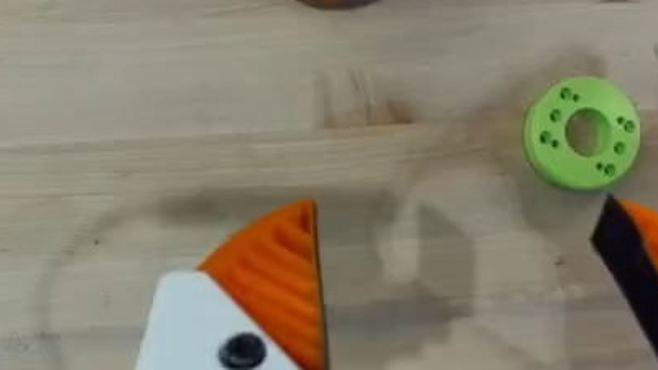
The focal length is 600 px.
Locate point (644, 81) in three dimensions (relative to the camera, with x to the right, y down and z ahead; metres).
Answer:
(0.268, -0.087, 0.521)

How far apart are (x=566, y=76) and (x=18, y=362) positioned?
490 millimetres

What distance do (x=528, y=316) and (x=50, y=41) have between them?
43.5cm

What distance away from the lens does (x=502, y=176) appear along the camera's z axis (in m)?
0.497

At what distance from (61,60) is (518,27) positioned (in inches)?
14.55

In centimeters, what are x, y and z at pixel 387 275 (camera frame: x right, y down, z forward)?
(4.7, 7.2, 47.5)

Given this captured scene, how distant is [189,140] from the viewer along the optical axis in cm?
47.0

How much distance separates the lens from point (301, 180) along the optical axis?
1.566 ft

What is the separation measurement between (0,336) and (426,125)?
1.197 ft

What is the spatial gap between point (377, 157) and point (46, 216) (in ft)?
0.850

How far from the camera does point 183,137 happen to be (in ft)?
1.542

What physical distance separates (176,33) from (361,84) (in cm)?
15.1

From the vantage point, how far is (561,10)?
1.708 ft

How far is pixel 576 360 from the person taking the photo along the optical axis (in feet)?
1.586

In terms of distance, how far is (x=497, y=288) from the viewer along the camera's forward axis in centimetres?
48.4

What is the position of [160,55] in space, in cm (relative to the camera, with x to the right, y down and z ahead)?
(-13.2, -10.1, 47.5)

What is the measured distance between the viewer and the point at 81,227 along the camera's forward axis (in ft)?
1.476

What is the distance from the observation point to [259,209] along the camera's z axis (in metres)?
0.470
